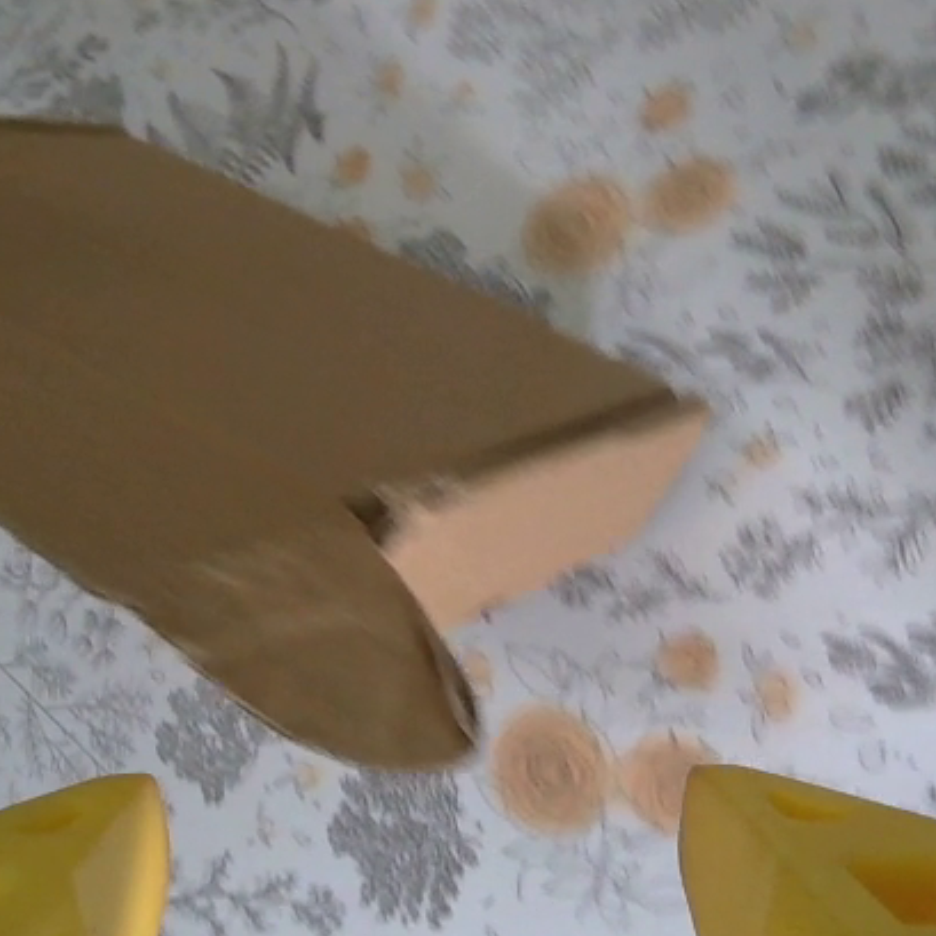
the cardboard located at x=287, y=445 side-to-side offset relative to the gripper: left: 2.4 centimeters
fingertip approach offset of the cardboard: 8.1 centimeters
